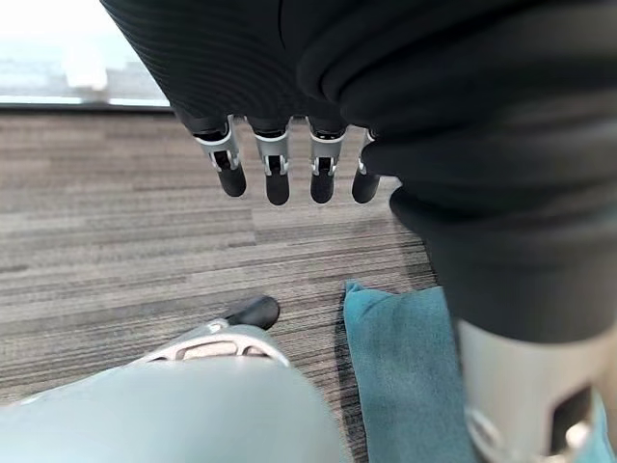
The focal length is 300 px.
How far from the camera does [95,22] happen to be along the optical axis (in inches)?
23.95

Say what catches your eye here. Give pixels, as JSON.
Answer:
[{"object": "blue cushion", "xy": [400, 377]}]

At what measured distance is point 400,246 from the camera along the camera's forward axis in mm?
676

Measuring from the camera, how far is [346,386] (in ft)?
1.833

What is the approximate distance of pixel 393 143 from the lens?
6.5 cm

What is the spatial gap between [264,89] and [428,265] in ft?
2.150

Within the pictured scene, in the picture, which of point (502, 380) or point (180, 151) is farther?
point (180, 151)

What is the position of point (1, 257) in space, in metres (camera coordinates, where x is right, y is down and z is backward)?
(-0.516, 0.014, -0.493)

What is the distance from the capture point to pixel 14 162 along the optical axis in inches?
21.19

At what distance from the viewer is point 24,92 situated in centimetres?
54.3

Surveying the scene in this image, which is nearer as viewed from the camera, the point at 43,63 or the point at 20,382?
the point at 20,382

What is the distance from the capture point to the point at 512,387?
7.0 centimetres

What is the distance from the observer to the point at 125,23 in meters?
0.067

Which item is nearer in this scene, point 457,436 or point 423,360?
point 457,436

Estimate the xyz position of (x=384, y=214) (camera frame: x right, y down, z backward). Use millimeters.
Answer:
(158, -79, -692)

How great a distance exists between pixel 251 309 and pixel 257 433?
0.388 meters

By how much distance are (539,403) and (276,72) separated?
10.2cm

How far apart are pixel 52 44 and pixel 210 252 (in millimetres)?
503
